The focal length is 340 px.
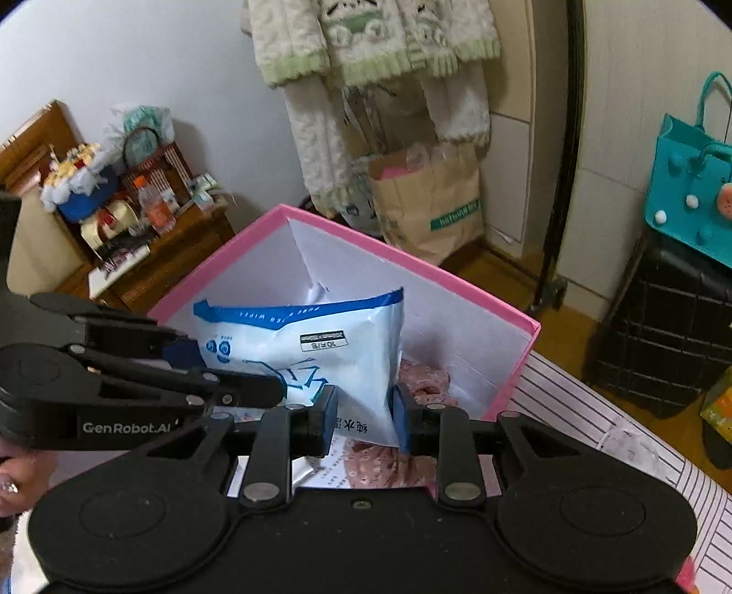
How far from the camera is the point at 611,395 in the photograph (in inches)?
28.76

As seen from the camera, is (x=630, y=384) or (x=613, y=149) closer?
(x=613, y=149)

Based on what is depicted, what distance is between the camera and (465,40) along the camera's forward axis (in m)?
0.56

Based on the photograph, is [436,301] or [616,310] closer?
[436,301]

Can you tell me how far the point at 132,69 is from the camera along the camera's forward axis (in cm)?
67.1

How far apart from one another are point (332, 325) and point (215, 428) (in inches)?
2.71

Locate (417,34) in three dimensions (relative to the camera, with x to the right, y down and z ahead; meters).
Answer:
(0.121, -0.608, 0.535)

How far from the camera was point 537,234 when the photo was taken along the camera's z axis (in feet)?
3.55

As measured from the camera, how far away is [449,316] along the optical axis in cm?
19.2

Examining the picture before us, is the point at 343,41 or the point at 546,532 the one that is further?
the point at 343,41

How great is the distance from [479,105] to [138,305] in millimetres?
1118

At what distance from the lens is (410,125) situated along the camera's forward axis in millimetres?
1048

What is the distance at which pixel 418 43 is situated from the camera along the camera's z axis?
54.9cm

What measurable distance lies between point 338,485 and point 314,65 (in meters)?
0.63

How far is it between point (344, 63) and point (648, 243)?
2.253ft

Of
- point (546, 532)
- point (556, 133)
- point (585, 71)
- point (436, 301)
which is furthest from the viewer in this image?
point (556, 133)

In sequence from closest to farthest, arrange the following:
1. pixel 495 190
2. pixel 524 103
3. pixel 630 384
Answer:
1. pixel 630 384
2. pixel 524 103
3. pixel 495 190

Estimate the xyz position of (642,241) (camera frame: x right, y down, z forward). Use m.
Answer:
(0.556, -0.152, 0.492)

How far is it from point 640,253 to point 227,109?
4.210 feet

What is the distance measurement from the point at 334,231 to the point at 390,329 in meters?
0.11

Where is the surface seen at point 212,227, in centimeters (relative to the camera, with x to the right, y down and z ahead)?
(-40.0, -24.7, 84.0)

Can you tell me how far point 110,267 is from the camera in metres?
0.75

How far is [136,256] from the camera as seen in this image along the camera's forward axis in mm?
749
